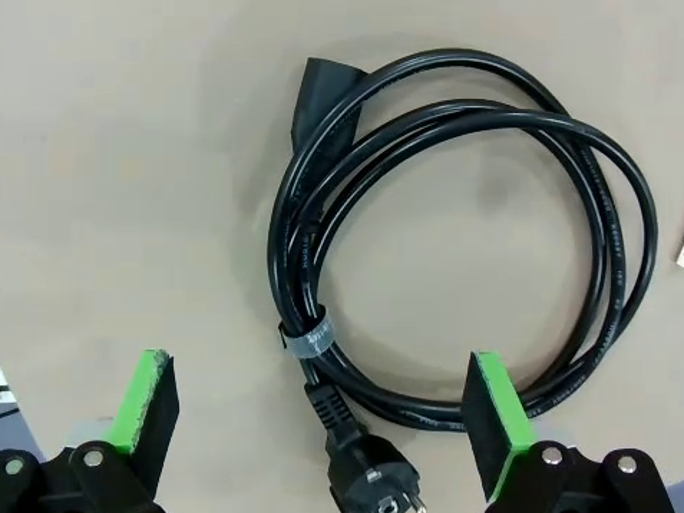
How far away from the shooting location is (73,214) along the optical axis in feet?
0.640

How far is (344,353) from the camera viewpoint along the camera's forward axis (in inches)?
8.56

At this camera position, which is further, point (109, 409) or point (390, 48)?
point (109, 409)

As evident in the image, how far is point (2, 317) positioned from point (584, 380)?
26.9 centimetres

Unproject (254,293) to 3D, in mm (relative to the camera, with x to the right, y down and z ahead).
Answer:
(-35, 15, 208)

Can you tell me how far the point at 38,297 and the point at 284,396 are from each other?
12.1cm

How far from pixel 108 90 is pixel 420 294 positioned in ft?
0.491

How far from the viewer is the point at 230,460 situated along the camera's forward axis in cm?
23.5

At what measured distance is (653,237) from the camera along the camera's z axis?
0.189 meters

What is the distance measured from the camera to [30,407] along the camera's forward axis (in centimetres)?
22.5

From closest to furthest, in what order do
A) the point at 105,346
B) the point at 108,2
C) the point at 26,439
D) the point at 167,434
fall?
the point at 167,434
the point at 108,2
the point at 105,346
the point at 26,439

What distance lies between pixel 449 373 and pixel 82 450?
16.3cm

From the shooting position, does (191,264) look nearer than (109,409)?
Yes

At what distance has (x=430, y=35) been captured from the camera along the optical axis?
179 mm

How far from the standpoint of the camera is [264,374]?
220 millimetres

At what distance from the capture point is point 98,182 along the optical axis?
0.629 ft

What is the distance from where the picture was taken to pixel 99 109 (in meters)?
0.183

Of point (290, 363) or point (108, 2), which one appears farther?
point (290, 363)

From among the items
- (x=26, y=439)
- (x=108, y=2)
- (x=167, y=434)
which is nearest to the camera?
(x=167, y=434)

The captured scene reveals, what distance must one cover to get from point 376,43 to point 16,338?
20.9 centimetres

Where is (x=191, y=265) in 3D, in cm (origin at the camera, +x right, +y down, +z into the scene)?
(-6.1, 0.4, 20.4)

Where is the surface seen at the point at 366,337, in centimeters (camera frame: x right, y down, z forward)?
(1.0, 3.4, 21.6)

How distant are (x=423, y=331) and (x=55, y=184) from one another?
0.547 feet
